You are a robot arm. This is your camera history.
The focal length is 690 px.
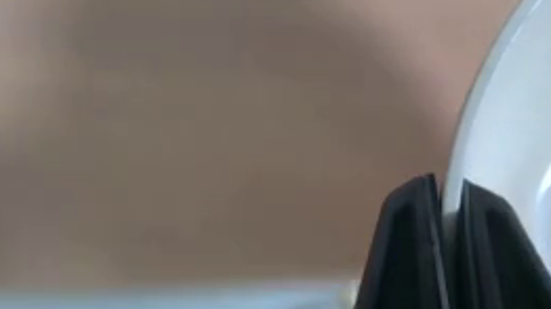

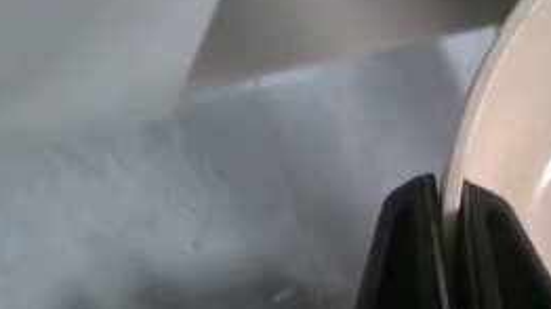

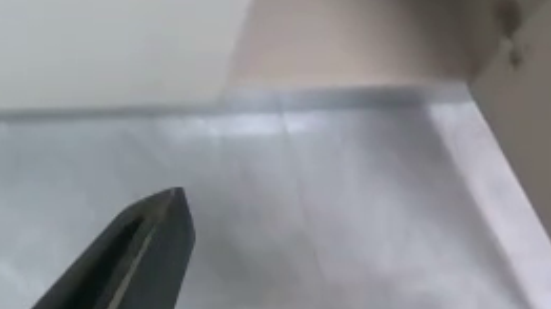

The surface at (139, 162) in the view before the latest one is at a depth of 743 millimetres.
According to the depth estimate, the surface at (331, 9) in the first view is 240 millimetres from the camera.
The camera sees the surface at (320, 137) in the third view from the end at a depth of 213 millimetres.
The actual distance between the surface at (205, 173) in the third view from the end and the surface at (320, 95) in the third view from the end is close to 48 millimetres.
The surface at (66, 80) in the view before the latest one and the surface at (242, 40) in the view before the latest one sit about 223 millimetres from each other.
